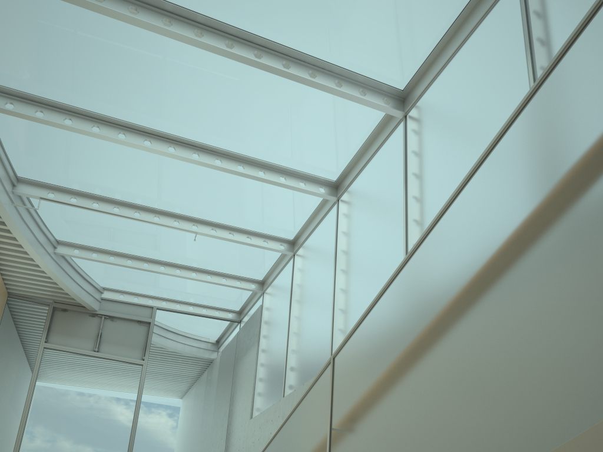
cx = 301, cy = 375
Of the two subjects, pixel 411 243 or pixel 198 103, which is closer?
pixel 411 243

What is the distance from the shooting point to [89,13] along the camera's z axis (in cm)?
478

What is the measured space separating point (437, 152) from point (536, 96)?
12.5ft

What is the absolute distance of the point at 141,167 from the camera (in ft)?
22.6

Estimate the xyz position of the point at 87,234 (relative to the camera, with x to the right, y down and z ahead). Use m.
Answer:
(-3.68, -2.43, 8.61)

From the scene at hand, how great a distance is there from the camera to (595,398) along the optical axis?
106 cm

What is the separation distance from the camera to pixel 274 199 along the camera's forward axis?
7574 mm

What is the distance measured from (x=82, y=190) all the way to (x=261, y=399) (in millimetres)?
4356

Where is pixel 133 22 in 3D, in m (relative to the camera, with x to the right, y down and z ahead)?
(-1.55, -3.26, 4.60)

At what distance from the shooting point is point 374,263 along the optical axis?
572cm

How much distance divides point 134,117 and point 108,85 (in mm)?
483

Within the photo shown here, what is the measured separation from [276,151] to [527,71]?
11.4ft

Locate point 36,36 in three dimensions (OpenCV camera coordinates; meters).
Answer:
(-2.65, -3.40, 5.01)

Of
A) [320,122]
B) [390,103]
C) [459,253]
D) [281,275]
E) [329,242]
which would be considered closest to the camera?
[459,253]

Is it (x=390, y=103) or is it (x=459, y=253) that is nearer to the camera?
(x=459, y=253)

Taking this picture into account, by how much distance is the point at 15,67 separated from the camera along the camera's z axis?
5.37 meters

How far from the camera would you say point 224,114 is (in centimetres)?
597

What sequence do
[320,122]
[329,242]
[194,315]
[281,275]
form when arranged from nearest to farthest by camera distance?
1. [320,122]
2. [329,242]
3. [281,275]
4. [194,315]

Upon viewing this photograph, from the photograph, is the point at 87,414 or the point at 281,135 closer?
the point at 281,135

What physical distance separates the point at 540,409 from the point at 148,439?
32.2 ft

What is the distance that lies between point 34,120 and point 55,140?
0.64 metres

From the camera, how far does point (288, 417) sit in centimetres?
281

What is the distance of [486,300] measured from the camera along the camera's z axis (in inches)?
56.6
